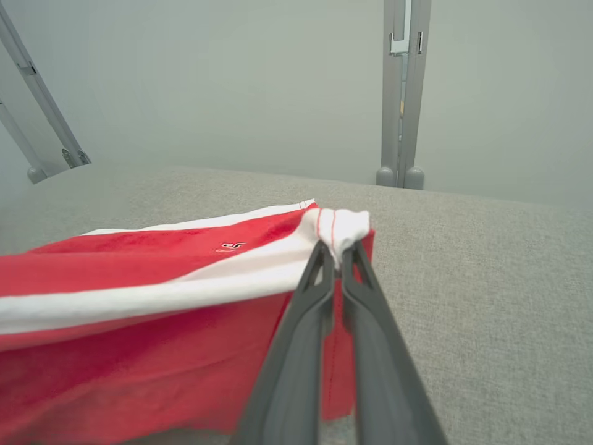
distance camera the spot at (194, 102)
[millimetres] 777 mm
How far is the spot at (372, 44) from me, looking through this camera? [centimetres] 55.0 cm
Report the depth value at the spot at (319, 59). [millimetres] 602 mm
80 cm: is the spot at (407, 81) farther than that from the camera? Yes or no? No
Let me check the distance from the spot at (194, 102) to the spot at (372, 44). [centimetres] 45.2 cm
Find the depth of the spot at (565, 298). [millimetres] 216 mm
